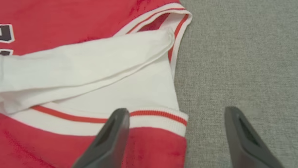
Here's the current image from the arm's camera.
Guess how far the surface at (x=249, y=141) is from the lens. Report lengths in millimeters. Digits only.
81
What depth does the camera see the garment near (x=2, y=139) at? Report lengths in millimeters. Digits only.
141
From where the camera is, is the surface at (x=280, y=157) the more distant one compared to the surface at (x=270, y=102)? Reply YES or NO.
NO
Estimate the distance between the camera and the surface at (x=80, y=26). Report lengths in millimeters. Digits only.
206
